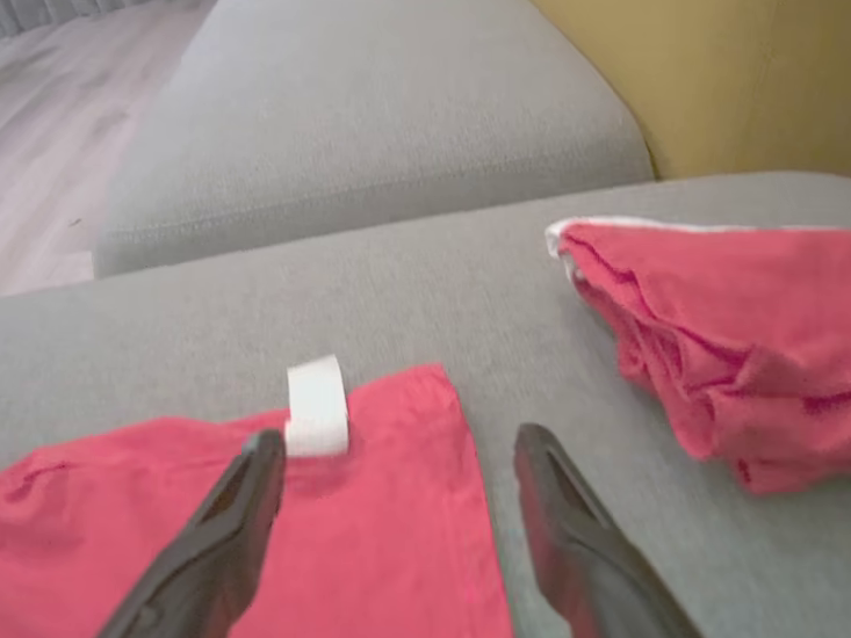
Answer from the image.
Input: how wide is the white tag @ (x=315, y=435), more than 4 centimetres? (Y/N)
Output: N.
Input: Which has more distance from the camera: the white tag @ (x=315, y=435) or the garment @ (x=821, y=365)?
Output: The white tag.
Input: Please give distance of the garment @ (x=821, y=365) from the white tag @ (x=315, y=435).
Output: Around 17.7 centimetres.
